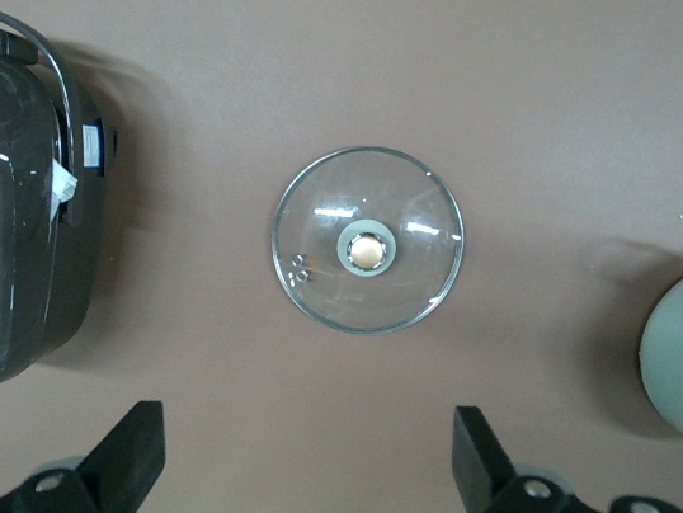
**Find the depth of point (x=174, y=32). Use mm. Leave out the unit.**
584

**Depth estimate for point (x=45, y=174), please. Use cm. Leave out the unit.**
46.9

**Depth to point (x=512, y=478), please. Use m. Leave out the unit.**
0.117

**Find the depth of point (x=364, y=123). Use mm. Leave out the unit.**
600

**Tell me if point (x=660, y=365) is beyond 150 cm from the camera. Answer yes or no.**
no

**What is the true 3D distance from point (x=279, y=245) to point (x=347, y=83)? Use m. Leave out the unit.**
0.218

